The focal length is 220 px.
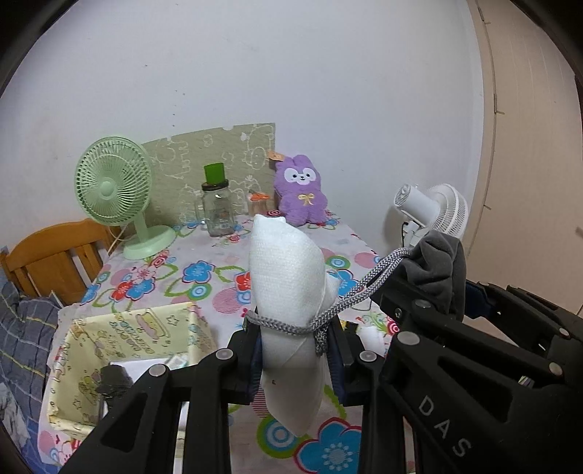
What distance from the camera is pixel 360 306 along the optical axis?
0.355 meters

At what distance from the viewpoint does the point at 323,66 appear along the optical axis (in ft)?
1.689

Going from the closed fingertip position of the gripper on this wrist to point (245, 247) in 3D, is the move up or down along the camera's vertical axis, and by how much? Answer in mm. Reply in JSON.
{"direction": "up", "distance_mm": 52}

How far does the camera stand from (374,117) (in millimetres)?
644

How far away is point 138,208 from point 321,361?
52.5cm

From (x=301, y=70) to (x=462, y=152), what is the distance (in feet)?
2.856

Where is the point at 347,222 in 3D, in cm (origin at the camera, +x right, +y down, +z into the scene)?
(20.8, -12.3, 84.0)

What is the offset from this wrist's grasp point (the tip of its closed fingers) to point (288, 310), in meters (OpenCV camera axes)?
(-0.002, -0.012, -0.040)

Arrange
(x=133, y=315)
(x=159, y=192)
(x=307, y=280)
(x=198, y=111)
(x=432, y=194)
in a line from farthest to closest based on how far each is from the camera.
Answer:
(x=432, y=194), (x=159, y=192), (x=198, y=111), (x=133, y=315), (x=307, y=280)

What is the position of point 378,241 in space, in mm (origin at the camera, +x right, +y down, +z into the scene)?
(370, -60, 928)

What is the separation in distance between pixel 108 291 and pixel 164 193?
0.357 meters

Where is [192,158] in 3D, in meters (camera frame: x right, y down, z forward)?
(-0.304, -0.289, 0.580)

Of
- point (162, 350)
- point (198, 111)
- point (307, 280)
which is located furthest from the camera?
point (198, 111)

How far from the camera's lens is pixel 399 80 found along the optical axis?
574 millimetres

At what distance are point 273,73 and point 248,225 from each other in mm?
475

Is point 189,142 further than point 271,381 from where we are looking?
Yes

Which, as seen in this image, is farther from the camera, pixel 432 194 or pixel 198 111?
pixel 432 194

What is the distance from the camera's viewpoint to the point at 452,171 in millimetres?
839

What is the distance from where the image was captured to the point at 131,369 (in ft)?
0.746

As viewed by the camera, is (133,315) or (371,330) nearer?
(133,315)

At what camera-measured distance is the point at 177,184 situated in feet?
1.980

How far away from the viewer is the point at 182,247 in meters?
0.537

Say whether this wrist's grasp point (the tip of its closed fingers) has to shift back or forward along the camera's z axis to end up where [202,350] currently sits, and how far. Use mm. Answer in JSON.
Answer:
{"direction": "forward", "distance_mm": 68}

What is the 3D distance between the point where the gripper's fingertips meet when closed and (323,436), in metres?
0.174

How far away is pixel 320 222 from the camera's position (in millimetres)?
628

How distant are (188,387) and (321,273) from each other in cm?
7.4

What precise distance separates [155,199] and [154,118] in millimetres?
260
